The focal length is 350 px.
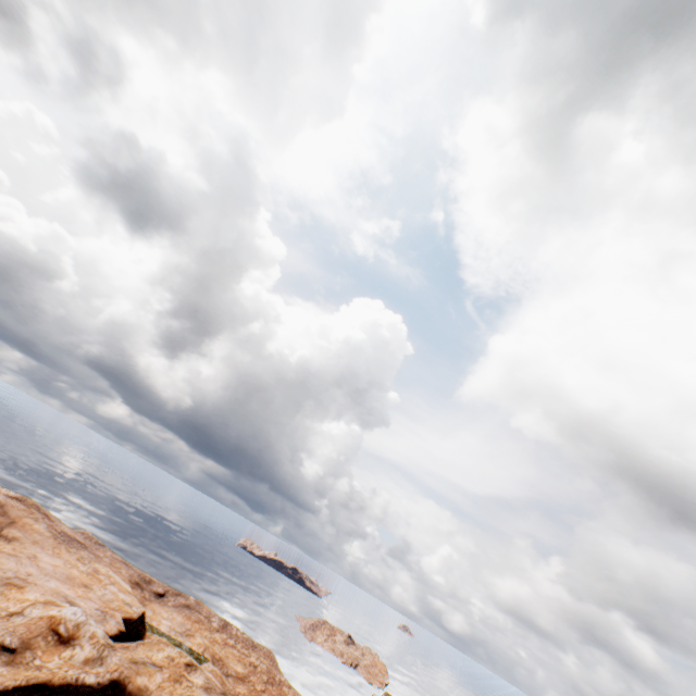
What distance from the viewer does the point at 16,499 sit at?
2997 centimetres

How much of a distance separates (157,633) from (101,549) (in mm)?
11306

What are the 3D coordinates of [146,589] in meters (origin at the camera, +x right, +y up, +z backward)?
(-21.90, -26.27, -37.78)

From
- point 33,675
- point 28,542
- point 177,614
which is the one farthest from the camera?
point 177,614

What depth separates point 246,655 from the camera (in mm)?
40000

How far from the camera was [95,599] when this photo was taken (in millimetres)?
26328

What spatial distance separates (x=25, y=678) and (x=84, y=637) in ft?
14.0

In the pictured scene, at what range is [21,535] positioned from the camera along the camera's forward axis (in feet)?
89.4

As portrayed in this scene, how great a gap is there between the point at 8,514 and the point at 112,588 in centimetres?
1031

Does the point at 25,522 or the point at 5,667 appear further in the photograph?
the point at 25,522

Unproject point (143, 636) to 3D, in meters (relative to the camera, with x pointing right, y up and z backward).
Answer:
(-16.82, -23.68, -28.55)

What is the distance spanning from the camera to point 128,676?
62.6ft

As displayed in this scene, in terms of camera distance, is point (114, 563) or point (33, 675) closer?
point (33, 675)

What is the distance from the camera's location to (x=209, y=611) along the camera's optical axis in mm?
42750

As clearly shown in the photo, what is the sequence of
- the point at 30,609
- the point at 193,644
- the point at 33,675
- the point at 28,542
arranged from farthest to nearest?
the point at 193,644 > the point at 28,542 > the point at 30,609 > the point at 33,675

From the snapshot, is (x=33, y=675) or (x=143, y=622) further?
(x=143, y=622)

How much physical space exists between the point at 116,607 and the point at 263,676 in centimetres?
2136

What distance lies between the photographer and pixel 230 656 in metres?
37.7

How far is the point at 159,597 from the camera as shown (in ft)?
127

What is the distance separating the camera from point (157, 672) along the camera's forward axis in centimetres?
2064

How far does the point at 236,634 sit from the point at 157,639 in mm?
23733

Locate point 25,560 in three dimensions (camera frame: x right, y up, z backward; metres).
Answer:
(-23.02, -15.18, -24.84)

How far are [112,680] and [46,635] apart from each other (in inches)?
170
